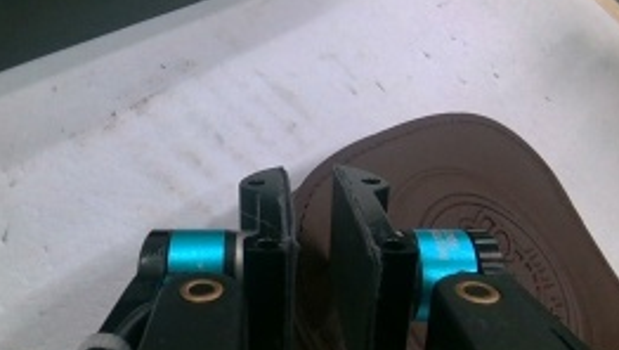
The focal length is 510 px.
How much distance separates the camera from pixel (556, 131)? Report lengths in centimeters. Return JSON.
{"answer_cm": 24.8}

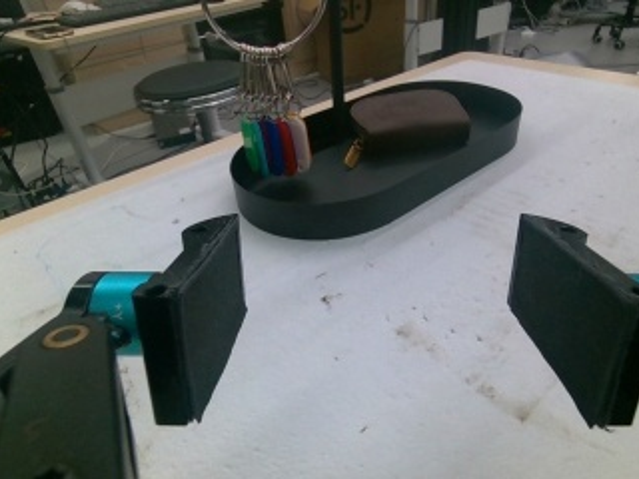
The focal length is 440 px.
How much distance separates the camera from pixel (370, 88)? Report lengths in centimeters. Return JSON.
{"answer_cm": 58.8}

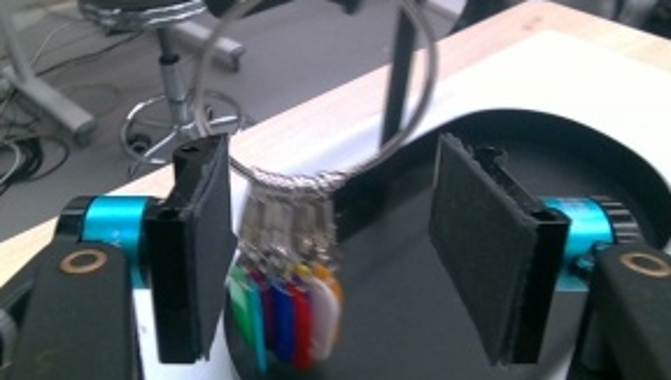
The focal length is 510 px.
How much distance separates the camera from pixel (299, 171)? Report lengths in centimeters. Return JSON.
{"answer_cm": 39.5}

